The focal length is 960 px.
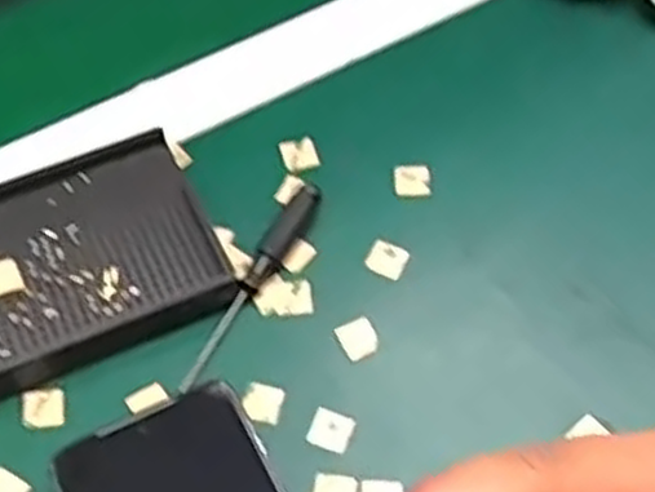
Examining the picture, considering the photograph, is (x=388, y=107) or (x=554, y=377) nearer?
(x=554, y=377)

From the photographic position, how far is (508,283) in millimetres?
436

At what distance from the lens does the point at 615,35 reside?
495 mm

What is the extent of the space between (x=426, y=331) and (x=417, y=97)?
4.93 inches

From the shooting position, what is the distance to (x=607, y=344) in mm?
421

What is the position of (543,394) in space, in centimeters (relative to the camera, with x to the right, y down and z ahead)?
(9.1, 6.3, 41.1)

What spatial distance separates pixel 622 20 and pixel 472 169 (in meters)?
0.12

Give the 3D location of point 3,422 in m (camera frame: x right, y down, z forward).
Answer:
(-0.132, 0.072, 0.387)

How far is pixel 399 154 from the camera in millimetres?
463

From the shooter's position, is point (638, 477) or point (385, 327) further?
point (385, 327)

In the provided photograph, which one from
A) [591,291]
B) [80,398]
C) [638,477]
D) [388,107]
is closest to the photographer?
[638,477]

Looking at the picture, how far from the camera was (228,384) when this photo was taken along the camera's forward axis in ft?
1.28

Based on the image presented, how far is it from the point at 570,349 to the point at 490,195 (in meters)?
0.08

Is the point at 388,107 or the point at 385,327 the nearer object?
the point at 385,327

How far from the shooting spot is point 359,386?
15.79 inches

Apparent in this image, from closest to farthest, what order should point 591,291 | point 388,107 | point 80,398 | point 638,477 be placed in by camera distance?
point 638,477
point 80,398
point 591,291
point 388,107

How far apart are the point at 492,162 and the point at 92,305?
7.80 inches

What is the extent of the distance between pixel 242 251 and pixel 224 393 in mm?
79

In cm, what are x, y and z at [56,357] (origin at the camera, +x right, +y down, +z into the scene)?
(-11.4, 4.7, 39.8)

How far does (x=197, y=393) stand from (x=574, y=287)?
17.5 centimetres

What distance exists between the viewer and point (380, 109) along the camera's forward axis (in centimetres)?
47.6

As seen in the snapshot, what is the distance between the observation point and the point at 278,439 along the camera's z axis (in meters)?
0.38

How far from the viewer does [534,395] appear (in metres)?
0.41
